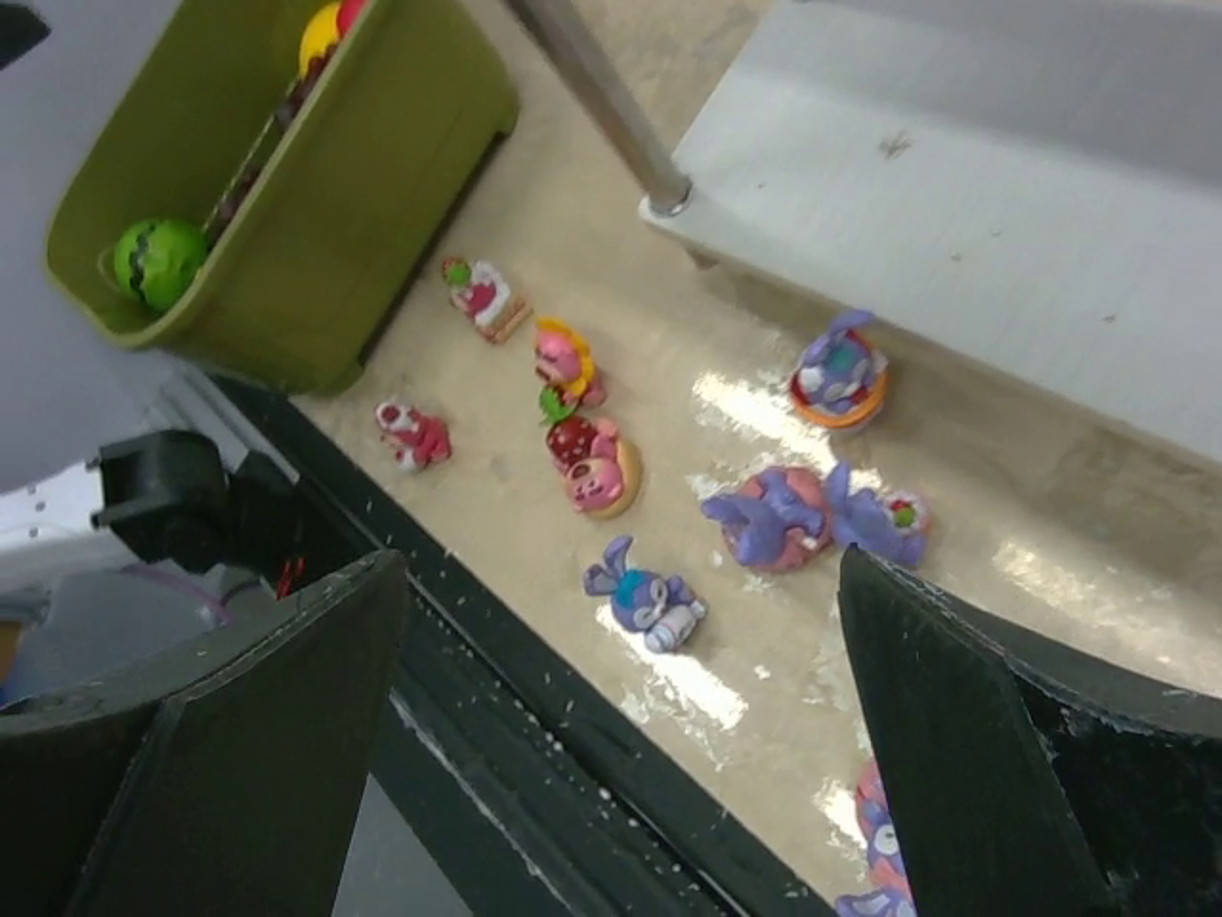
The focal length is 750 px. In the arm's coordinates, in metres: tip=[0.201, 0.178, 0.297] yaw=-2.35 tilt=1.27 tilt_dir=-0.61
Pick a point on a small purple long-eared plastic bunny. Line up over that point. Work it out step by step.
Small purple long-eared plastic bunny: at (655, 606)
Going straight down, the gripper lands at: (884, 673)
Error right in the image ≈ -0.111 m
Error up in the image ≈ 0.037 m
Image right, in the arm's axes = (cos(yaw), sin(yaw)) = (cos(-2.35), sin(-2.35)) = (-0.703, -0.711)
Image up, in the arm's axes = (-sin(yaw), cos(yaw)) = (0.711, -0.703)
Move = error right · image right + error up · image up = -0.111 · (-0.703, -0.711) + 0.037 · (0.711, -0.703) = (0.104, 0.053) m
Target = tip + move = (0.201, 0.178) + (0.104, 0.053) = (0.305, 0.231) m
Distance to move = √(0.104² + 0.053²) = 0.117 m
Lined up already (within 0.02 m)? 0.117 ≥ 0.02, so no
